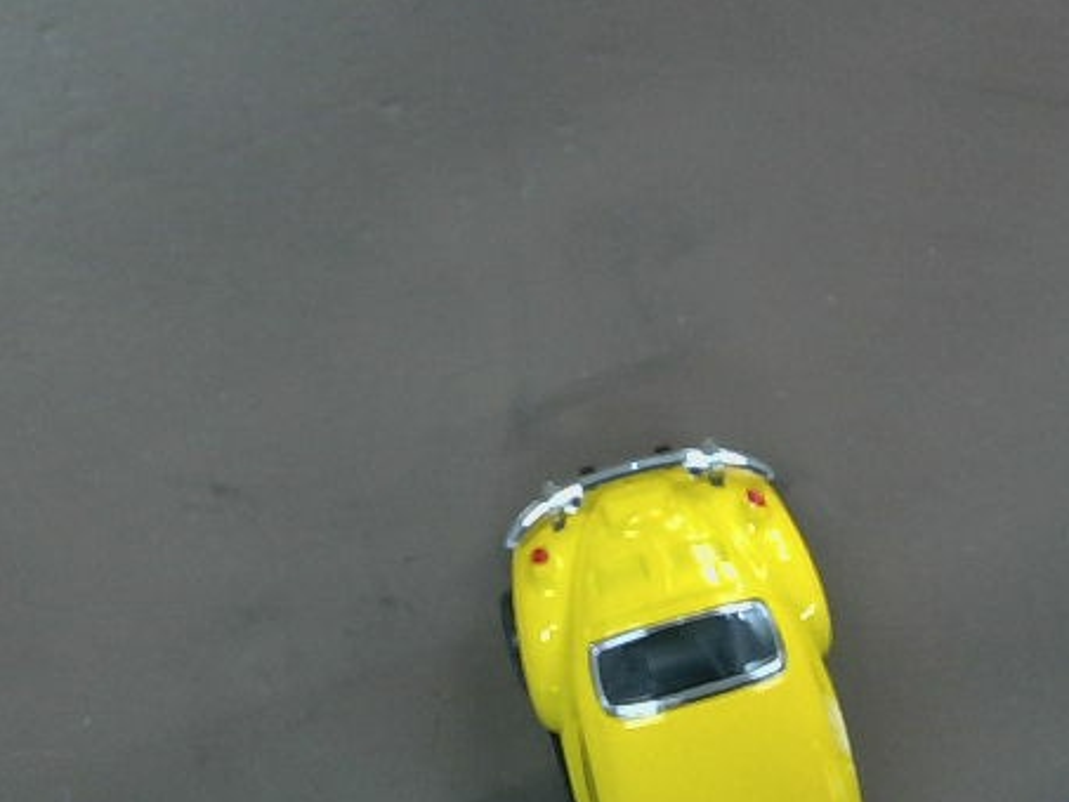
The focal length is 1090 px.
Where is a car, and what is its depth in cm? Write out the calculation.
Pixel: (666, 616)
Endpoints: (570, 787), (844, 724)
Size in pixels = √((844 - 570)² + (787 - 724)²) = 281 px
True size ≈ 4.1 cm
Depth = focal length × true size / size in pixels = 1090 × 4.1 / 281 = 15.9 cm
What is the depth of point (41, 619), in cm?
17.4
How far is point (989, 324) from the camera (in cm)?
17.1
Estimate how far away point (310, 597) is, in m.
0.176
